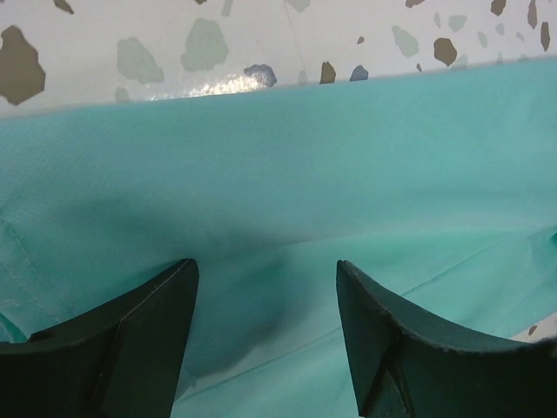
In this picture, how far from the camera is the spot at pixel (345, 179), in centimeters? About 17.9cm
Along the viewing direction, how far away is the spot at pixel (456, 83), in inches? About 8.3in
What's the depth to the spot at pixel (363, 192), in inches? About 7.3in
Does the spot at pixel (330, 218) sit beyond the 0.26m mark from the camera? No
